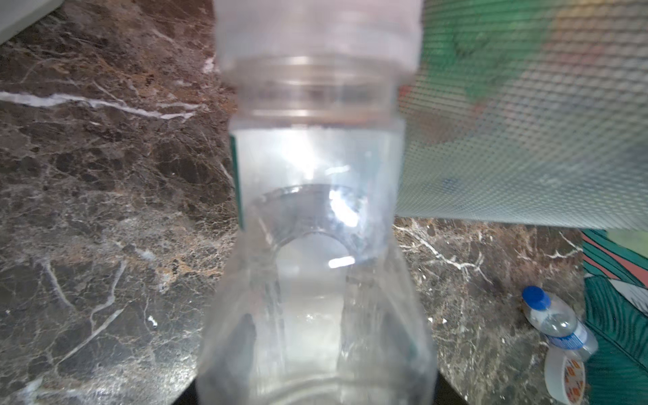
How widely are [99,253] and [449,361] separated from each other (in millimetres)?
421

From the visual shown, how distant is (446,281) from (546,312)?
188mm

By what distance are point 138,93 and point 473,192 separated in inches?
10.99

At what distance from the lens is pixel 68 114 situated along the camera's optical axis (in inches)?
6.84

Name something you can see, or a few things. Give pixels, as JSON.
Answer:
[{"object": "clear bottle", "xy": [316, 245]}]

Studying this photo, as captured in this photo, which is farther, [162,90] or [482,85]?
[162,90]

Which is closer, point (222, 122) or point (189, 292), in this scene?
point (189, 292)

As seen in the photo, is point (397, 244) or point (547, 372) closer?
point (397, 244)

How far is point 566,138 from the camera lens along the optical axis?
0.351ft

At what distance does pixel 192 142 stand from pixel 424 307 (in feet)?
1.101

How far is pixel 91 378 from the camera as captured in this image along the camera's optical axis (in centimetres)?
16.7

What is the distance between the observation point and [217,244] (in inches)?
8.23

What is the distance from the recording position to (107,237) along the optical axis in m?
0.177

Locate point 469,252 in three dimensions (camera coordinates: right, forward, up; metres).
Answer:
(0.241, 0.359, -0.084)

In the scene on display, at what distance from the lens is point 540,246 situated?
453mm

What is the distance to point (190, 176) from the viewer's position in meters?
0.205

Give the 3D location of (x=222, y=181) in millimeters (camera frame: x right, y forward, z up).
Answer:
(-90, 216, 13)

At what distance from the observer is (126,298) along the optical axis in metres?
0.179
